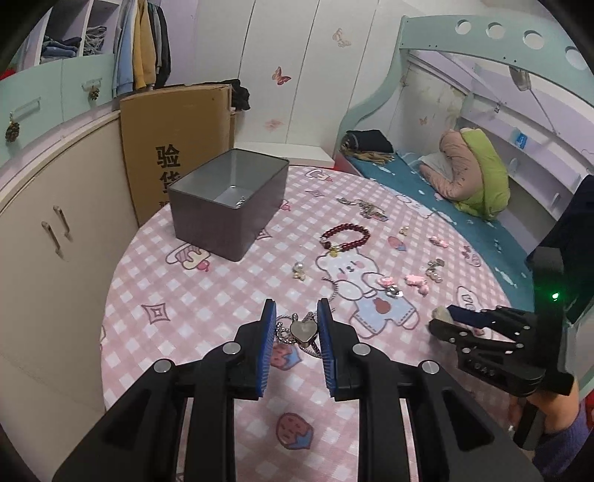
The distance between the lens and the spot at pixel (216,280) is 215 millimetres.
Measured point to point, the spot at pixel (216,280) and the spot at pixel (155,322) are 75 millimetres apart.
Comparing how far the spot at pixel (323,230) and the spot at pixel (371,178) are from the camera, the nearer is the spot at pixel (323,230).
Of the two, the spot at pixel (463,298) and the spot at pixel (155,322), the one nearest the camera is the spot at pixel (155,322).
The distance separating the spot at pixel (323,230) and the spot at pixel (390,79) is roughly 1651 millimetres.
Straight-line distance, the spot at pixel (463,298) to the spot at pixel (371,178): 1098 millimetres.
